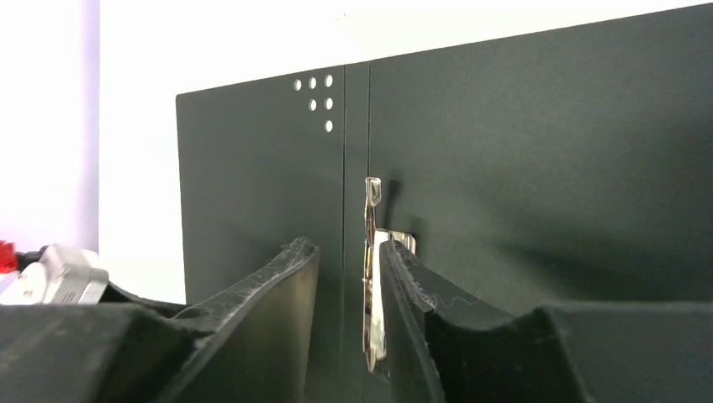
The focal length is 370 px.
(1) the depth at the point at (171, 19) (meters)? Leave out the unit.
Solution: 0.373
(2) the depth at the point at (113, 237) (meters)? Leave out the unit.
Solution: 0.551
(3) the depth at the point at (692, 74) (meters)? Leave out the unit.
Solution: 0.132
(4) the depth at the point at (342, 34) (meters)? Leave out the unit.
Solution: 0.233
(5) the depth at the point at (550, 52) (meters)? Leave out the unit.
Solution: 0.160
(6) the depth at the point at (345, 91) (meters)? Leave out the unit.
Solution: 0.236
